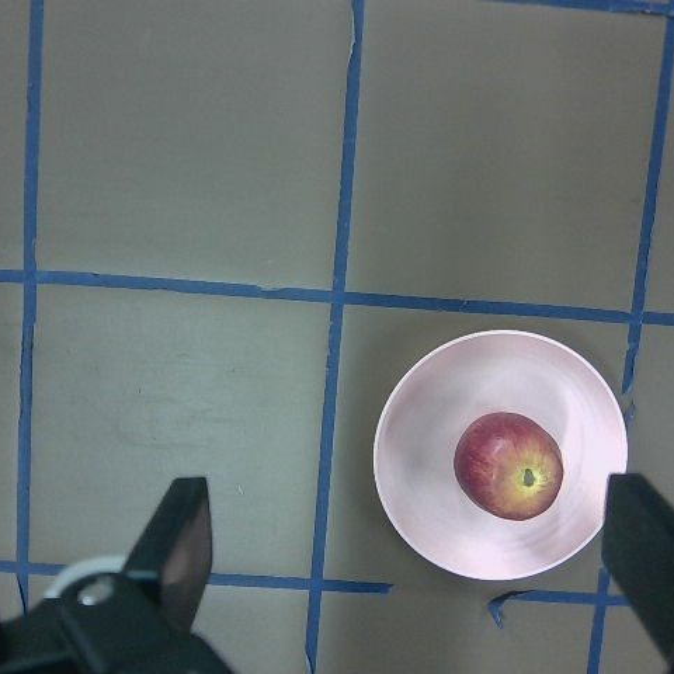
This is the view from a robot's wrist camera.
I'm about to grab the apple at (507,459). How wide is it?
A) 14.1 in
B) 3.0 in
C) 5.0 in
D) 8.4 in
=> B
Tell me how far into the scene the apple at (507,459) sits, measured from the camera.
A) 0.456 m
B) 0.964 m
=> A
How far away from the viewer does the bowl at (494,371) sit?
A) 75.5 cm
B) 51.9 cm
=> B
